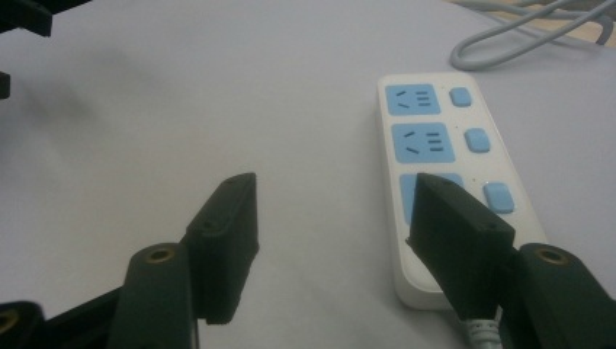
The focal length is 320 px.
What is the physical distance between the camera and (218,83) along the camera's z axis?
305 mm

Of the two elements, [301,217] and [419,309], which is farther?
[301,217]

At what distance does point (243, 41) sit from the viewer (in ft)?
1.15

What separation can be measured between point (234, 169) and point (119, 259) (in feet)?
0.31

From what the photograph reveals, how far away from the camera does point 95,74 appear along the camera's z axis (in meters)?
0.33

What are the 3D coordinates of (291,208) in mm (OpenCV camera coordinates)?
(-11, 23, 210)

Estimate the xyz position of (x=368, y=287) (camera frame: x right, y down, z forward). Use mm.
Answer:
(34, 62, 174)

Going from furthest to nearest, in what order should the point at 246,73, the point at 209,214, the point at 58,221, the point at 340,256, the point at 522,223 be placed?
the point at 246,73
the point at 58,221
the point at 340,256
the point at 522,223
the point at 209,214

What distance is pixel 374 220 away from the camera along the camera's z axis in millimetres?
199

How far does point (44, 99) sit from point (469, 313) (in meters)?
0.40

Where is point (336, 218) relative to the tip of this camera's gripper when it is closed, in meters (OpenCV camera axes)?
(0.010, 0.022, 0.089)

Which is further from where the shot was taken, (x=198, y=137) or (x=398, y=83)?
(x=198, y=137)

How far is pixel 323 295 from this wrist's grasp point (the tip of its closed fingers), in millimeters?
86

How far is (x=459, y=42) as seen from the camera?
0.971 feet

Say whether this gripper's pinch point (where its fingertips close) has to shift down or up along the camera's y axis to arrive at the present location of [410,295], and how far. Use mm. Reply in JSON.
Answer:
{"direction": "down", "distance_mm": 53}

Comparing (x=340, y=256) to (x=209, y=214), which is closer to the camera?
(x=209, y=214)

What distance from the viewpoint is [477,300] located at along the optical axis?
0.240ft

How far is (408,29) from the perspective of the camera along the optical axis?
0.33 meters

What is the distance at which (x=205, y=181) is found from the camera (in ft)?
0.76

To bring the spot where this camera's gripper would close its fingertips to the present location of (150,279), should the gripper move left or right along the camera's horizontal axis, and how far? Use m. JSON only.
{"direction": "left", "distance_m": 0.038}

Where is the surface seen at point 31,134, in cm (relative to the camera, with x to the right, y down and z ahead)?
(-24.9, -3.6, 28.3)

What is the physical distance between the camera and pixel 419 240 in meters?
0.09

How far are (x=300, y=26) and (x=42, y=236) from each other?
307 mm

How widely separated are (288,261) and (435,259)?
0.376 feet

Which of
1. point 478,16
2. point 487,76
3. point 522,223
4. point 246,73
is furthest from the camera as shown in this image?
point 478,16

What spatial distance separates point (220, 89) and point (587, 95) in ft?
1.02

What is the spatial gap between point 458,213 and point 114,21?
0.49 meters
